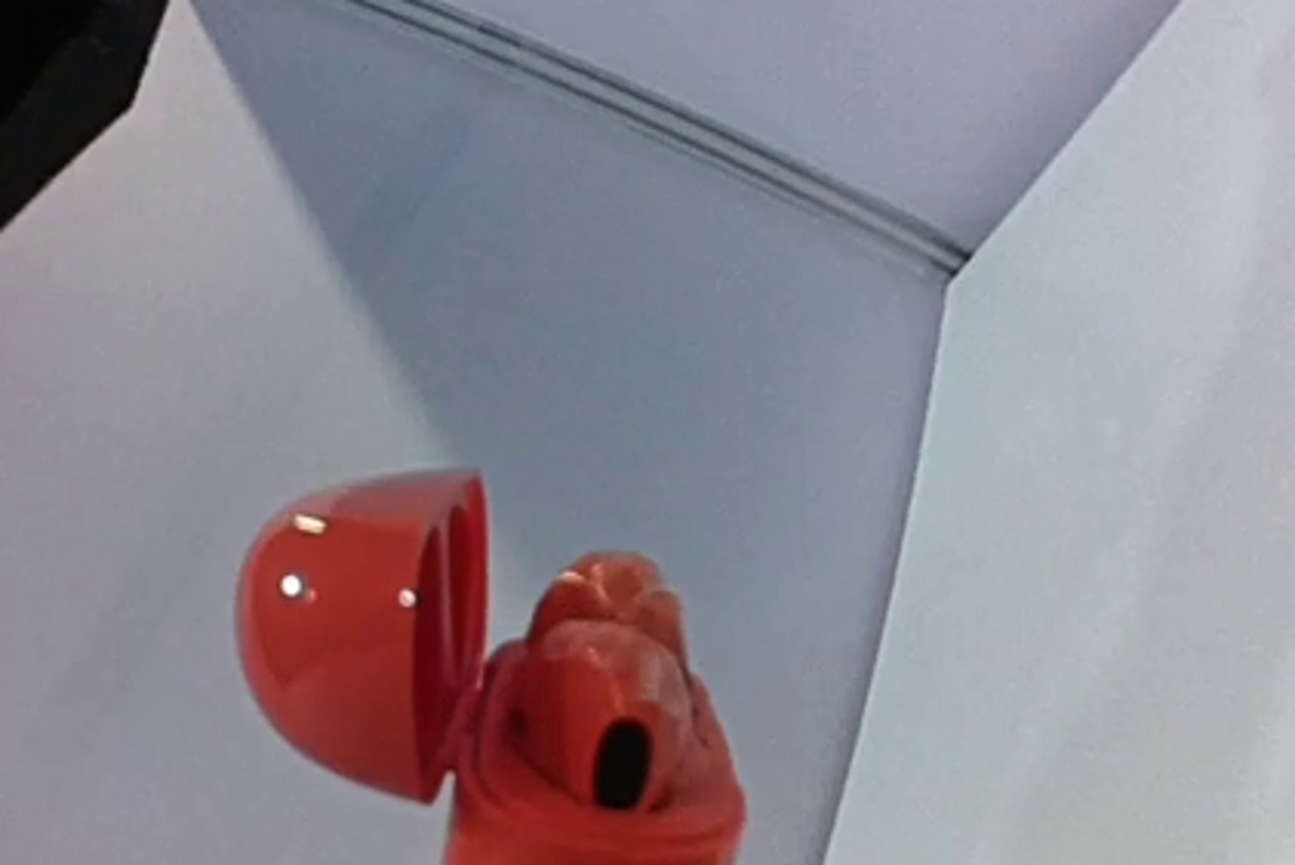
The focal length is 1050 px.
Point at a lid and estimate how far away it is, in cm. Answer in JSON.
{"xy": [361, 611], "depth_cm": 7.9}
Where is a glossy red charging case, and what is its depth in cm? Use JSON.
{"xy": [595, 829], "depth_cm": 6.5}
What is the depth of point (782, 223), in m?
0.969
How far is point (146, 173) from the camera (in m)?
0.822
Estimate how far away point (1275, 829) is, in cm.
29.3
